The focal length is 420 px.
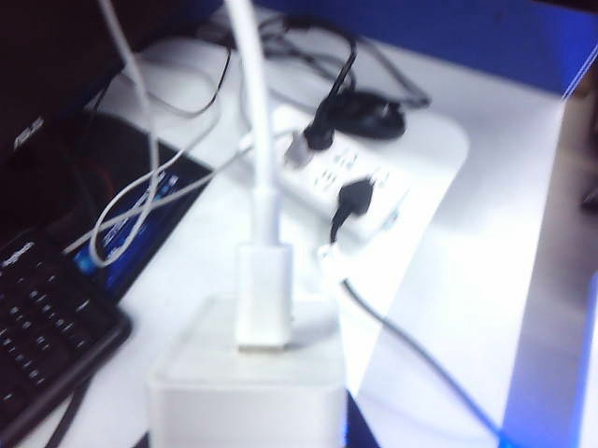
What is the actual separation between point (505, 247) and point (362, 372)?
252 millimetres

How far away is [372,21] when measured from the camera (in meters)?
0.701

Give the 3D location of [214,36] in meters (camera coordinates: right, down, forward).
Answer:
(-0.146, -0.297, 0.671)

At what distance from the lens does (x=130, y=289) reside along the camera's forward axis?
1.359 feet

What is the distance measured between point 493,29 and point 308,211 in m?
0.415

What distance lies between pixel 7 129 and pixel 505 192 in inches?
21.19

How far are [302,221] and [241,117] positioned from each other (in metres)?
0.175

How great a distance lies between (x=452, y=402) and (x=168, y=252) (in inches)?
12.69

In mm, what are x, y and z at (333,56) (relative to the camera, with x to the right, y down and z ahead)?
(43, -279, 704)

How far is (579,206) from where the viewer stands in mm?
1499

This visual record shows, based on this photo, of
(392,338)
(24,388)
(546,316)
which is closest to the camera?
(24,388)

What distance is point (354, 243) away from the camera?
1.482ft

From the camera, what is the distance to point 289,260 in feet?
0.251

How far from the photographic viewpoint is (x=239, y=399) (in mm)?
64

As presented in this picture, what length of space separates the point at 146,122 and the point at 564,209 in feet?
4.806

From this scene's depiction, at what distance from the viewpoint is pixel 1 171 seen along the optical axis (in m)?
0.364

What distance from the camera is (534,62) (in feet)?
2.087

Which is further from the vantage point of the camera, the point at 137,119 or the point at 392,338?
the point at 137,119

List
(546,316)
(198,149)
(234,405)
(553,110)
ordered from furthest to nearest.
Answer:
(546,316)
(553,110)
(198,149)
(234,405)

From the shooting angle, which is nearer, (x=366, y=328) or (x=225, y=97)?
(x=366, y=328)

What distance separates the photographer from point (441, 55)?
0.694 meters

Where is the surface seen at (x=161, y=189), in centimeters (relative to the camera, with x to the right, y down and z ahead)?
(-16.0, -3.9, 46.5)
